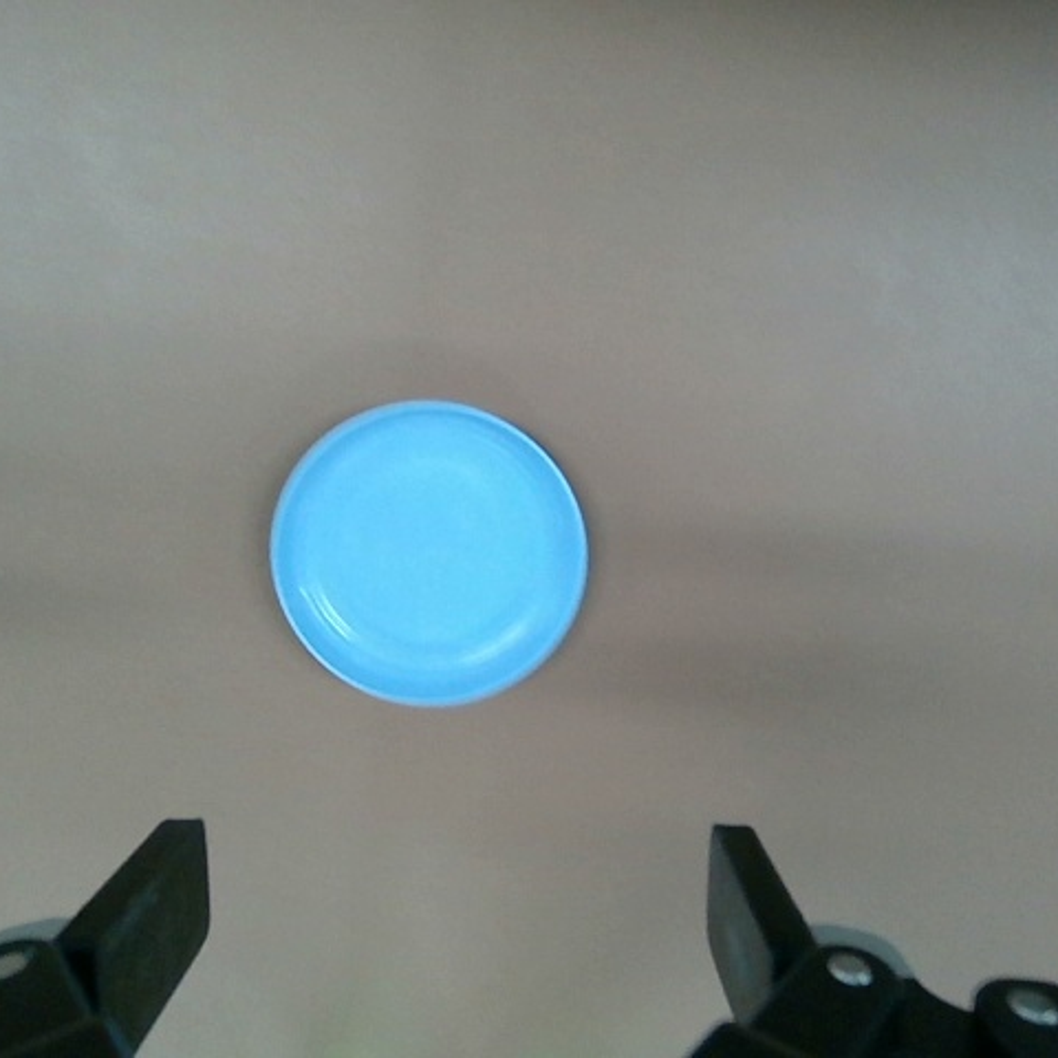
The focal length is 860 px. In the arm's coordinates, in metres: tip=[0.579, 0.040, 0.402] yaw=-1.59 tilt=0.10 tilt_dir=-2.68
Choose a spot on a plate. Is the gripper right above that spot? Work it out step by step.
Plate: at (426, 545)
Spot straight below the gripper: (471, 498)
Offset right in the picture ~ -0.030 m
Offset up in the picture ~ -0.031 m
Picture right, in the arm's axes = (cos(yaw), sin(yaw)) = (cos(-1.59), sin(-1.59)) = (-0.019, -1.000)
Picture up, in the arm's axes = (-sin(yaw), cos(yaw)) = (1.000, -0.019)
Move = offset right * picture right + offset up * picture up = -0.030 * (-0.019, -1.000) + (-0.031) * (1.000, -0.019) = (-0.030, 0.031) m
Goal = tip + move = (0.579, 0.040) + (-0.030, 0.031) = (0.549, 0.071) m
Distance to move = sqrt((-0.030)**2 + 0.031**2) = 0.043 m
Lined up (within 0.02 m)? 0.043 >= 0.02, so no
